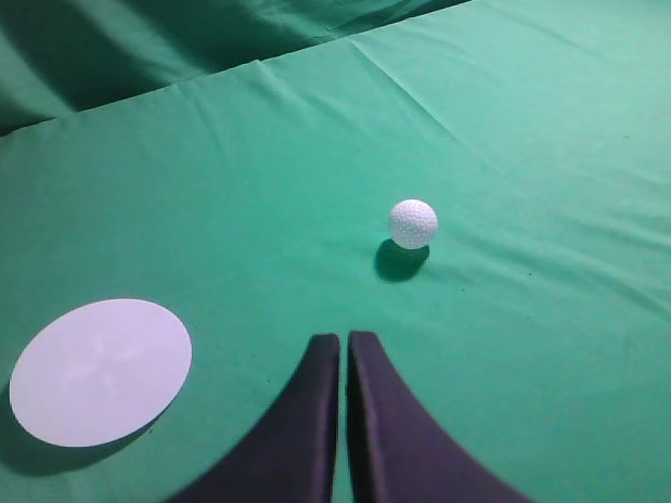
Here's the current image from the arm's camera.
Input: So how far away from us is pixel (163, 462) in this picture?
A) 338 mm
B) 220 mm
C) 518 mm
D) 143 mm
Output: A
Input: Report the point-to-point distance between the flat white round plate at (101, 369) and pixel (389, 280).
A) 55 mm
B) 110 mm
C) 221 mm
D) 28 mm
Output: C
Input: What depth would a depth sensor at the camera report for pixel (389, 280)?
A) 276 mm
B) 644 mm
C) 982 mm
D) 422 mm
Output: D
